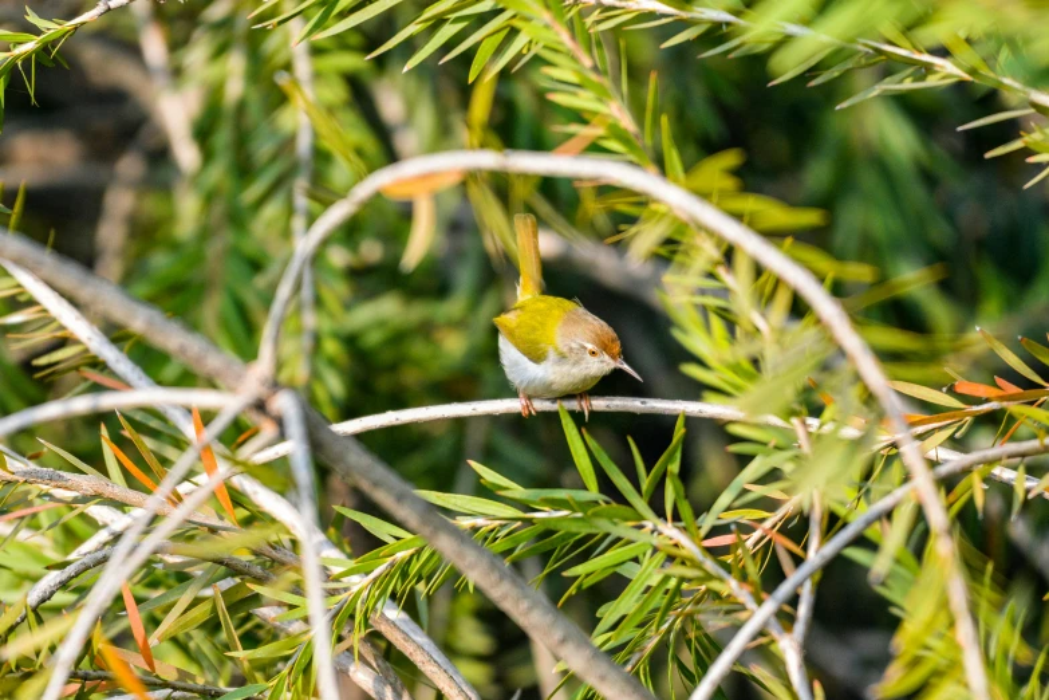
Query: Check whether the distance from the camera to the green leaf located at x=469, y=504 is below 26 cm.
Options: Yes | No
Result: No
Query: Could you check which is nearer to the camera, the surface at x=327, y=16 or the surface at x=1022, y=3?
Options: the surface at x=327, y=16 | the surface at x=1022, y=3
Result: the surface at x=1022, y=3
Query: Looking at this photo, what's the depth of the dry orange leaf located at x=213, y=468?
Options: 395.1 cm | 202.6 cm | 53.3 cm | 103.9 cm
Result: 53.3 cm
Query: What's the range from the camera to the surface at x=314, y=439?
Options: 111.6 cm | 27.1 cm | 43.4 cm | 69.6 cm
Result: 43.4 cm
